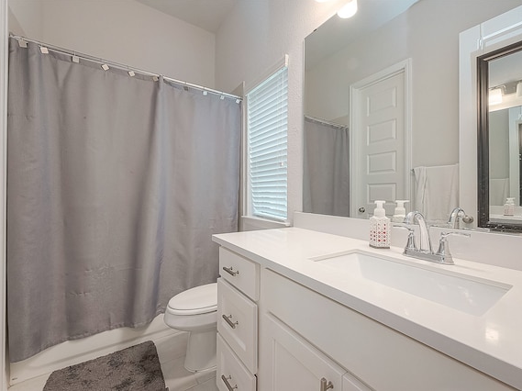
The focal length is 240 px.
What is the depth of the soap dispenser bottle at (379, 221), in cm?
93.8
